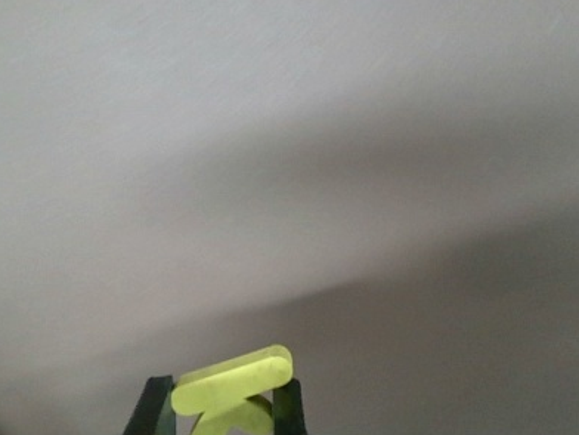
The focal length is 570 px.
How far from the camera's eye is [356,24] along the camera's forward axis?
0.684ft

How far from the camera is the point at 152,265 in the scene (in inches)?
9.18

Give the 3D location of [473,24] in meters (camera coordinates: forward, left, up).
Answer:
(0.207, -0.066, 0.069)

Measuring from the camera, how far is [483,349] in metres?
0.235

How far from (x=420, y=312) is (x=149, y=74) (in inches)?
5.57

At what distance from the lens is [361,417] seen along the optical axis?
0.801 ft

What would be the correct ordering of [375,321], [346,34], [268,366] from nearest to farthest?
1. [268,366]
2. [346,34]
3. [375,321]

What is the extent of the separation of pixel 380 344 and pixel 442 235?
0.051m

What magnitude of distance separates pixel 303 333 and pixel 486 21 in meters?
0.138

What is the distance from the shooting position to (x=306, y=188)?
0.223 meters

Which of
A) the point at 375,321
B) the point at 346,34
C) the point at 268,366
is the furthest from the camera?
the point at 375,321

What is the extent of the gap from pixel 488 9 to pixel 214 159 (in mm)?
114

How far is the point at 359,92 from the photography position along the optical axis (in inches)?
8.43

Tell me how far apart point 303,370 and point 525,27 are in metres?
0.157

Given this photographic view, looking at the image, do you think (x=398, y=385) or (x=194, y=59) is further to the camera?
(x=398, y=385)

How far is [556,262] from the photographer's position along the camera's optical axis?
0.226 meters

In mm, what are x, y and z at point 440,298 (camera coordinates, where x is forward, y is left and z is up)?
(231, -59, -32)

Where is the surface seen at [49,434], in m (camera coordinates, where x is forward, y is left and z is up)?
(0.253, 0.107, -0.097)

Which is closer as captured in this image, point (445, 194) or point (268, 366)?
point (268, 366)

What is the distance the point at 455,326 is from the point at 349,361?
4.5cm

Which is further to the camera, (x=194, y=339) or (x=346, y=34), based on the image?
(x=194, y=339)

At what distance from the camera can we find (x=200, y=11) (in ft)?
0.687

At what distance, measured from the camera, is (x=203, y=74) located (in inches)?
8.46
